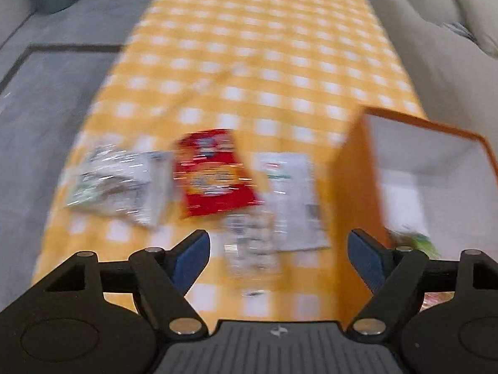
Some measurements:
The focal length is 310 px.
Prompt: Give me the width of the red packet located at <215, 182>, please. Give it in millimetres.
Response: about 81 mm

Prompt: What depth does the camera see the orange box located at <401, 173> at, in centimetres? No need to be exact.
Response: about 46 cm

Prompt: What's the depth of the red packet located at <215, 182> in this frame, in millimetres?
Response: about 358 mm

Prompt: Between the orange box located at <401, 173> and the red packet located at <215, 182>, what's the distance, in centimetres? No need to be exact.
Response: about 28 cm

